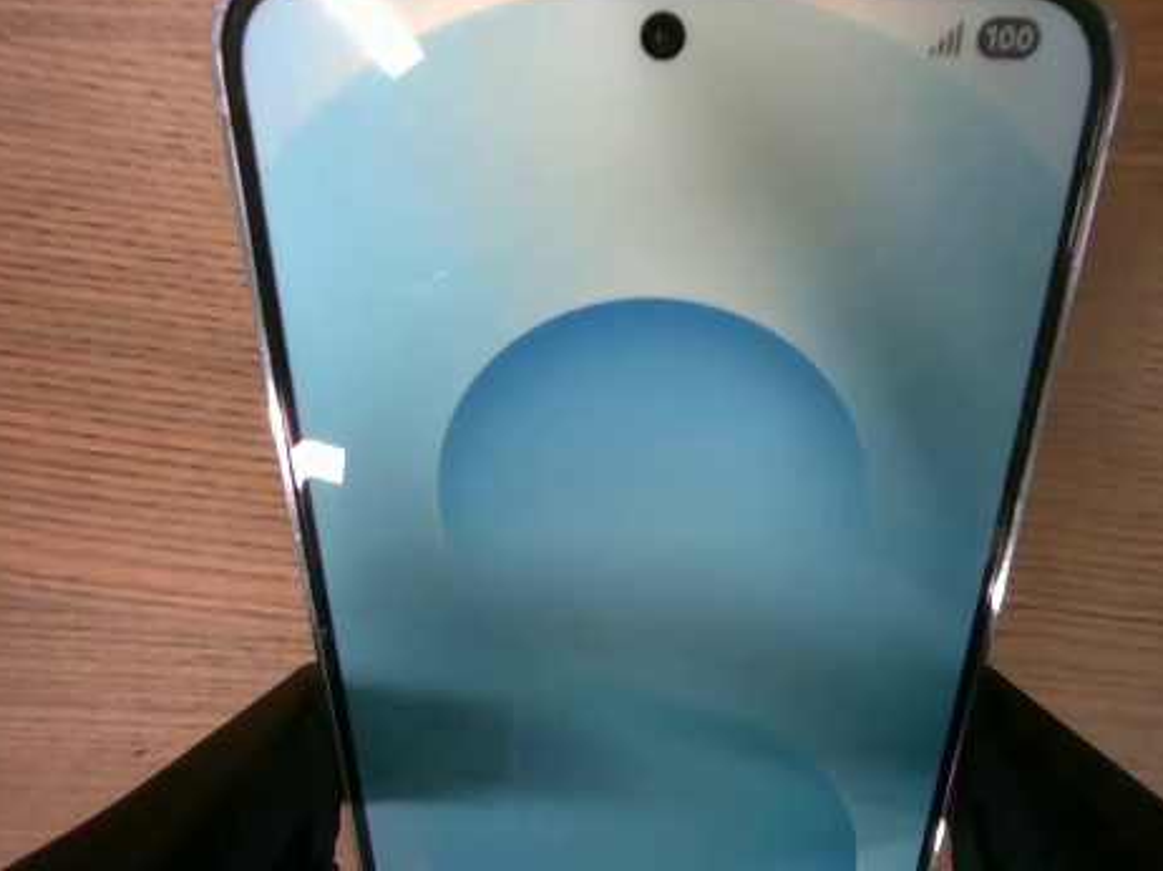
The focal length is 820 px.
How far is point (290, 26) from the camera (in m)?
0.063
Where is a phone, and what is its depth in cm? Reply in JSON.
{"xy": [668, 207], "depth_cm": 6.8}
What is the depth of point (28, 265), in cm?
13.6
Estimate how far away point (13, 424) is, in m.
0.144
